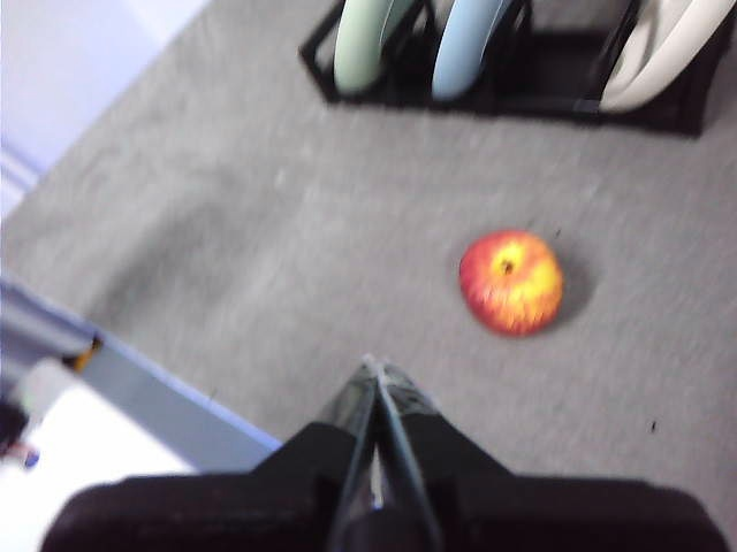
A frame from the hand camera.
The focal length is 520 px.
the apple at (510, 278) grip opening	2.6 in
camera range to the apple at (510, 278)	13.7 in
